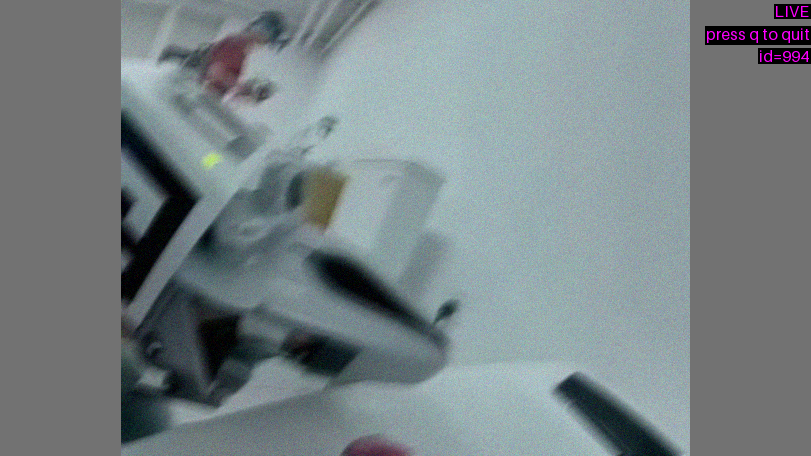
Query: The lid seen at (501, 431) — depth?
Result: 15.4 cm
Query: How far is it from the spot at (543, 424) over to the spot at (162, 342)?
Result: 25.8 cm
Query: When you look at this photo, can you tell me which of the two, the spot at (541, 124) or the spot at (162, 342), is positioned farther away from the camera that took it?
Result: the spot at (541, 124)
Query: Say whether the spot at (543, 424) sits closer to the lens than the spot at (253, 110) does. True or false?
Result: true
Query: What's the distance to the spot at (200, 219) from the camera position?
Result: 6.9 cm
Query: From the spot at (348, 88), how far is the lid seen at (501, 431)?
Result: 258.0 cm
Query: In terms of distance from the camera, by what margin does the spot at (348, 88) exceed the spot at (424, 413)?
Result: 216.3 cm
